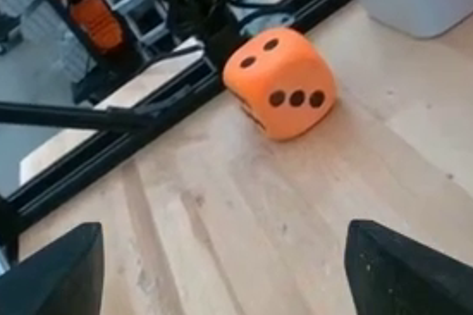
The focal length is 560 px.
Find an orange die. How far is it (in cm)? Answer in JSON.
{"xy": [279, 78], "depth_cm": 50.9}
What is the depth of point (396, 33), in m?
0.570
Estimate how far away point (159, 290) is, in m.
0.506
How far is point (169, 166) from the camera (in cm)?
63.6
